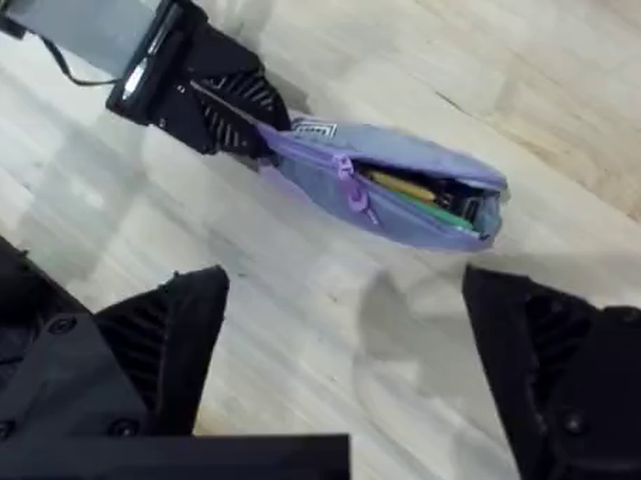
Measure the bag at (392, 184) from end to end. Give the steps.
Physical size ≈ 19.4 cm
Endpoints: (268, 143), (500, 220)
Size in the image = √((500 − 268)² + (220 − 143)²) = 244 px
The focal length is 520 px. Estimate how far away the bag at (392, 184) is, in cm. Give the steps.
Distance from the camera = focal length × physical size ÷ size in the image = 520 × 19.4 ÷ 244 = 41.3 cm
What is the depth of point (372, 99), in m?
0.482
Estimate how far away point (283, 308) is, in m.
0.496
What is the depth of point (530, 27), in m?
0.455
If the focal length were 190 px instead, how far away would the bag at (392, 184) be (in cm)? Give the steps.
Distance from the camera = focal length × physical size ÷ size in the image = 190 × 19.4 ÷ 244 = 15.1 cm
